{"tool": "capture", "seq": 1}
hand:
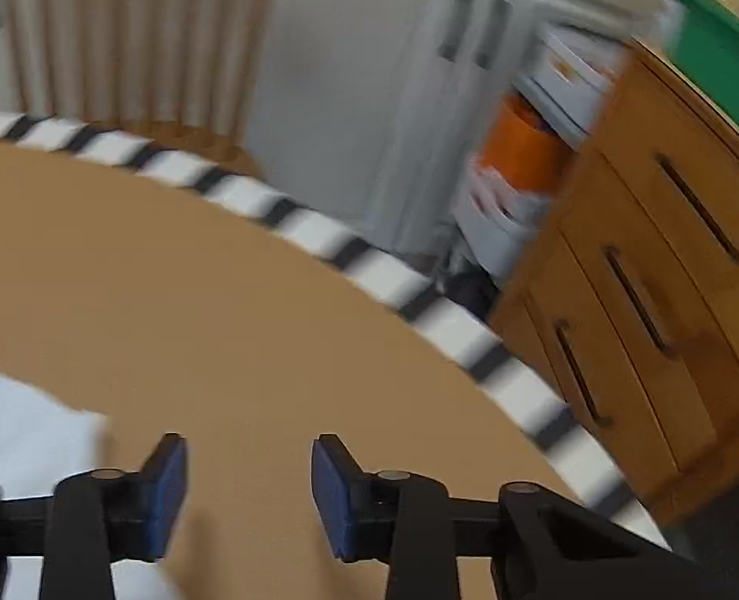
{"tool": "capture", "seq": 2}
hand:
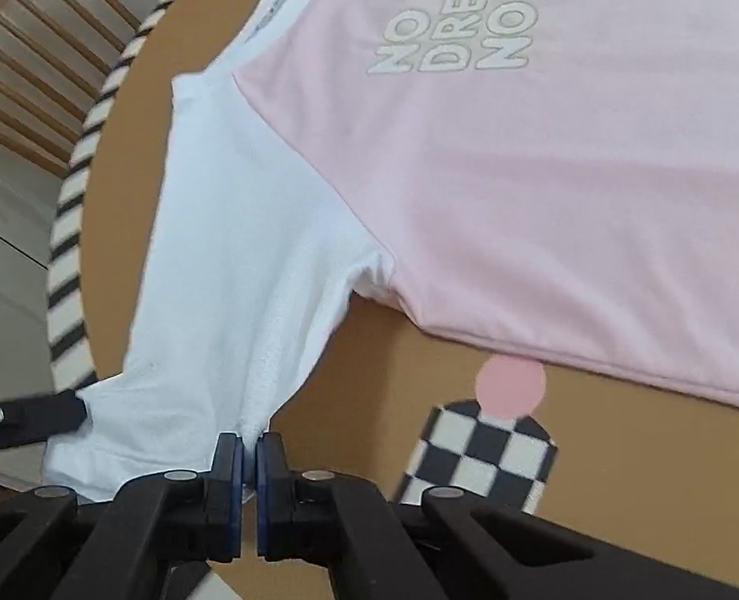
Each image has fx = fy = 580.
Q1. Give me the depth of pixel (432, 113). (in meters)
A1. 0.294 m

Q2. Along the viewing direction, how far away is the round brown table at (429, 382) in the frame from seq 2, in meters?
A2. 0.230 m

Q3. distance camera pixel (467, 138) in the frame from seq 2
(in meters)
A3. 0.278 m

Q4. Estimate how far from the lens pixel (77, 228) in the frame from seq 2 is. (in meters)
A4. 0.394 m

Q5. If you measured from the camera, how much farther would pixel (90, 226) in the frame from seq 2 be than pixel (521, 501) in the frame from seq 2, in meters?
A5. 0.195 m

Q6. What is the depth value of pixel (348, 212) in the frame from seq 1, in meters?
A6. 1.175 m

